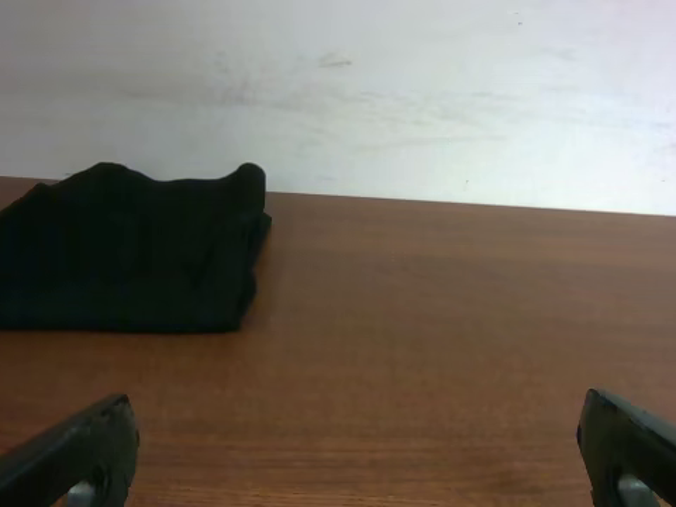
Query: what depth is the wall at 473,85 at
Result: It's roughly 54.7 centimeters from the lens.
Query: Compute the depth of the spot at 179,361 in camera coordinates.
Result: The depth is 35.4 centimeters.
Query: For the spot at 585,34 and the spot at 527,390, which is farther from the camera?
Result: The spot at 585,34.
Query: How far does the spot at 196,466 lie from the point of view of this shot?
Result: Its depth is about 27.6 centimeters.
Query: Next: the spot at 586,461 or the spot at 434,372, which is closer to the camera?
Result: The closer one is the spot at 586,461.
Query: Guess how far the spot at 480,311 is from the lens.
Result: That's 41.7 centimeters.
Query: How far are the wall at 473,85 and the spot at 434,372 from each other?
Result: Estimated: 36.8 centimeters.
